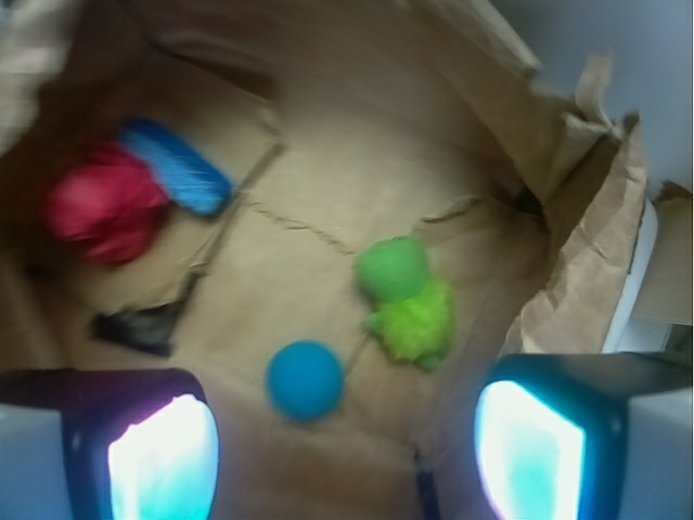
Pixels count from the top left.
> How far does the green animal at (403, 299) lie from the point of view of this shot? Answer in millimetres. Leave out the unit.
174
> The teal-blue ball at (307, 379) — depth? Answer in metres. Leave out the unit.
0.177
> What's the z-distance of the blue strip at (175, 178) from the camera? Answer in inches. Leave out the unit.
7.3
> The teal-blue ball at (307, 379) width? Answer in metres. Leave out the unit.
0.040
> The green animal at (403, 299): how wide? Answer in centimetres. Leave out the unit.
3.9
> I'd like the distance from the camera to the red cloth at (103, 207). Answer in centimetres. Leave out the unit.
16.1
